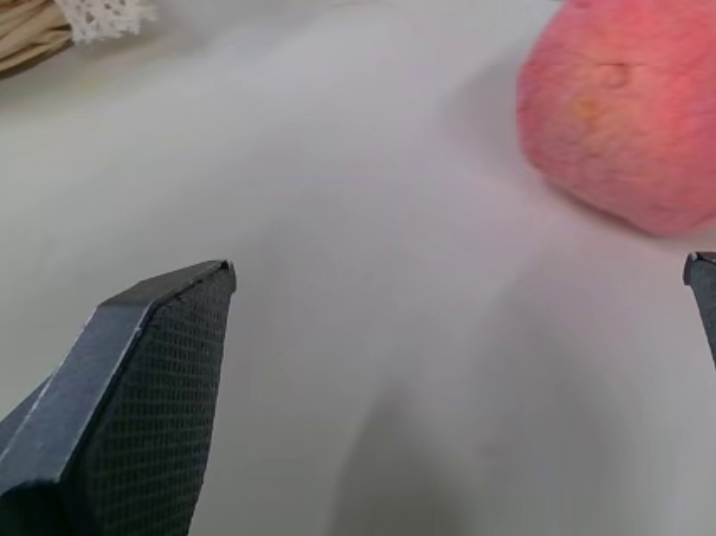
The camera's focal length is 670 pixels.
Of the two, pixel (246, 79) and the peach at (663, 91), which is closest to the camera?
the peach at (663, 91)

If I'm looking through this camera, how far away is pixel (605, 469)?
12.1 cm

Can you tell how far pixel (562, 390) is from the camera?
13.3 cm

